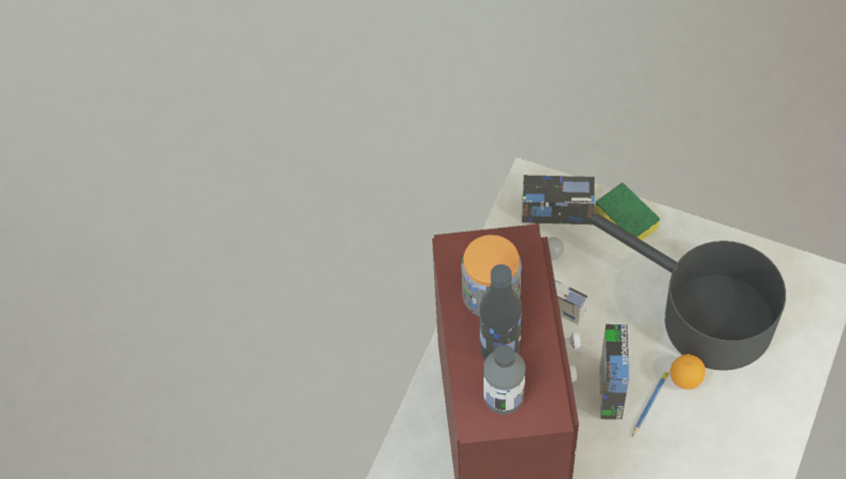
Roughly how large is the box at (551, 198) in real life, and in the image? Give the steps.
Real size ≈ 12.8 cm
Edge pixels: (523, 198), (594, 200)
Apparent size = √((594 − 523)² + (200 − 198)²) = 71 px
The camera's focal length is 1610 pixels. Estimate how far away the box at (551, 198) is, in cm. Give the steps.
Depth = focal length × real size / apparent size = 1610 × 12.8 / 71 = 290.3 cm
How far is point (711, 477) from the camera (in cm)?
271.2
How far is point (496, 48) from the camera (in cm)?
408.9
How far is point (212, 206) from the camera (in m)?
3.873
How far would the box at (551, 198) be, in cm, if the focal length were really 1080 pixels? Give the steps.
Depth = focal length × real size / apparent size = 1080 × 12.8 / 71 = 194.7 cm
